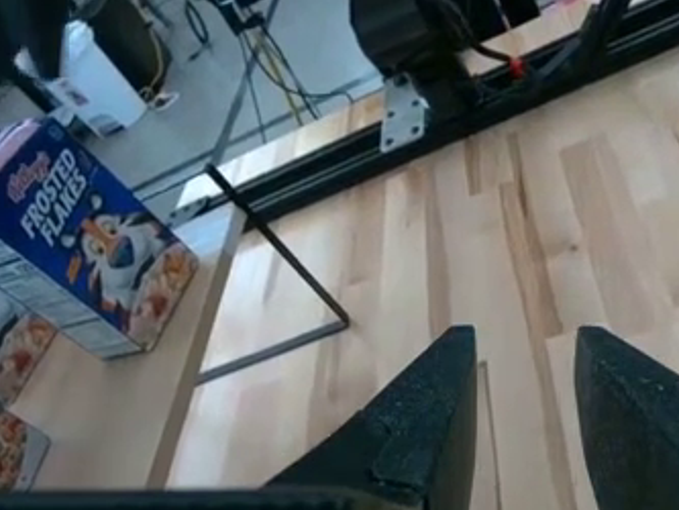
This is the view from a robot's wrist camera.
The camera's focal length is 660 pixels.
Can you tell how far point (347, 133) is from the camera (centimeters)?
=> ~78.8 centimeters
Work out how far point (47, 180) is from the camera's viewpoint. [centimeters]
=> ~37.2 centimeters
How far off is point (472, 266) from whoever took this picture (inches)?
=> ~20.6 inches
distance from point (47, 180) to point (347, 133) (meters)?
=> ~0.457 meters
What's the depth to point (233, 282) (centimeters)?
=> ~70.5 centimeters
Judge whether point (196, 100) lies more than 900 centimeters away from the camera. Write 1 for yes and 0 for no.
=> 0
